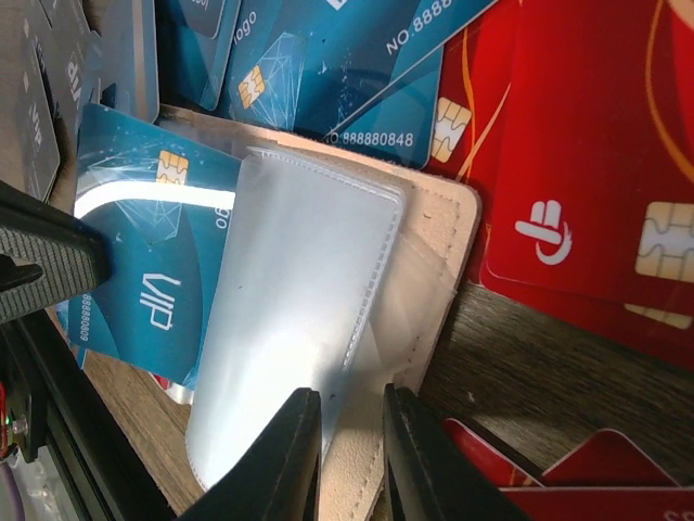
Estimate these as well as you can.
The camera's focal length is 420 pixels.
Q1. please estimate depth for the sleeve at (293,315)
Report lengths in inches. Roughly is fine.
A1. 4 in

Q2. From the camera's point of view, which is nearer: the spot at pixel (691,402) or the spot at pixel (310,59)?
A2. the spot at pixel (691,402)

Q3. What distance separates the spot at pixel (325,300) from the camera (inches)? Roughly is fine.
A3. 4 in

Q4. Depth of the spot at pixel (427,395) from the viewer (inches)? Roughly is fine.
A4. 4 in

Q5. What distance separates the spot at pixel (307,45) from the spot at pixel (427,395) (inches)? Roughly is fine.
A5. 4 in

Q6. The spot at pixel (307,45) closer than the spot at pixel (655,128)? Write 1 for yes and 0 for no.
A6. 0

